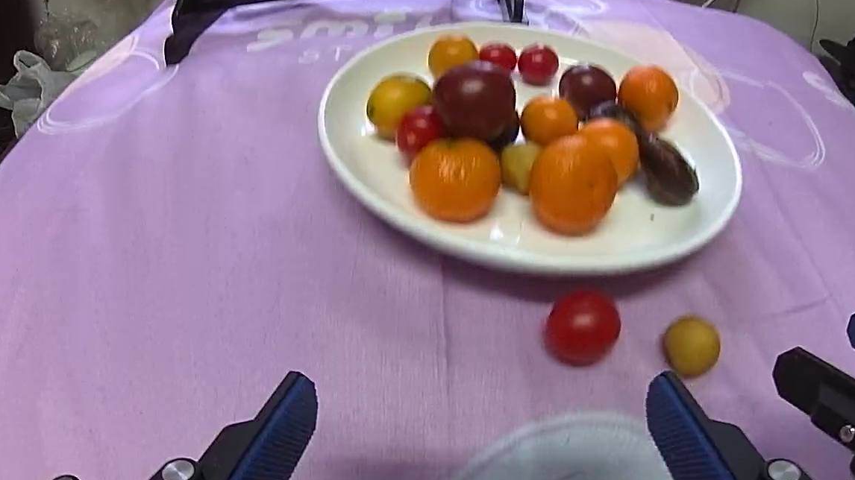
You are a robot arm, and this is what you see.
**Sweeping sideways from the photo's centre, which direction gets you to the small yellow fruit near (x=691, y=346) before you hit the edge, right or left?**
right

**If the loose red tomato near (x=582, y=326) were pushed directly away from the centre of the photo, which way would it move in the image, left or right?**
right

